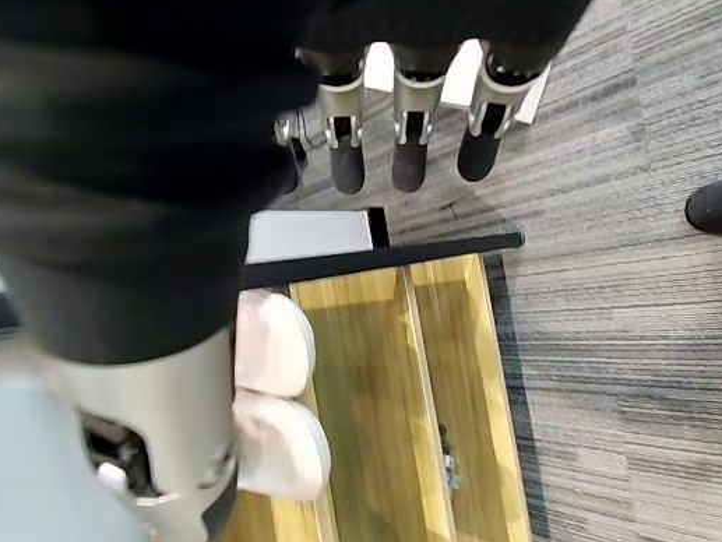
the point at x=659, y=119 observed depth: 600 millimeters
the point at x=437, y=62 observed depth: 121 millimeters
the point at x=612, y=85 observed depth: 632 millimeters
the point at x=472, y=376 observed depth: 704 millimeters
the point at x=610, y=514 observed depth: 690 millimeters
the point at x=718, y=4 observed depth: 546 millimeters
